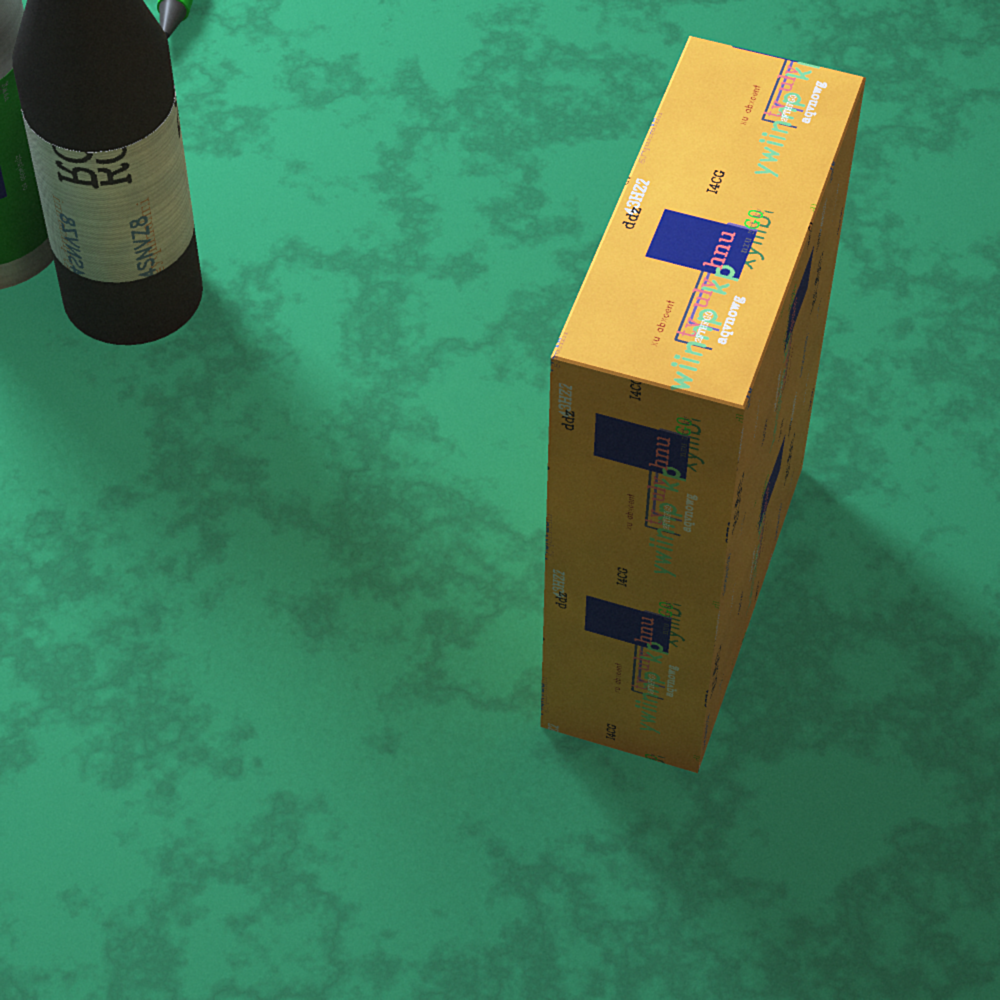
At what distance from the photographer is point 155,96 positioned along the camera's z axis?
95.2 centimetres

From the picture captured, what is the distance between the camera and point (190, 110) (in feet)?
3.71

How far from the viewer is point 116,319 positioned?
1.04 meters

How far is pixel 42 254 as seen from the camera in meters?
1.07

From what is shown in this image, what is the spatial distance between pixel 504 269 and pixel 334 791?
266 mm

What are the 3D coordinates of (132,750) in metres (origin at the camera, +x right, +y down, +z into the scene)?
(-0.137, 0.094, 0.931)

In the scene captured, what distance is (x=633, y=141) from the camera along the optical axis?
44.12 inches

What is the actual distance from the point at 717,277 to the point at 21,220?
0.38 m

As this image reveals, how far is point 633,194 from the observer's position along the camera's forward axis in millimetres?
803

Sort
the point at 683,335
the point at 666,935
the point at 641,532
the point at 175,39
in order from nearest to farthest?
1. the point at 683,335
2. the point at 641,532
3. the point at 666,935
4. the point at 175,39

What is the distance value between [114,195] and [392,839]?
0.28 m

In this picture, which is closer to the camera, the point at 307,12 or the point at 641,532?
the point at 641,532

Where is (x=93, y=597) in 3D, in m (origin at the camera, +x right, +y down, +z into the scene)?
(-0.159, 0.038, 0.972)

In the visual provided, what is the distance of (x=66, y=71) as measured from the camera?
0.93 metres

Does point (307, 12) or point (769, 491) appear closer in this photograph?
point (769, 491)

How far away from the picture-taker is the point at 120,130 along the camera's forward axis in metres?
0.95

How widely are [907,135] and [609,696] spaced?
0.35 meters
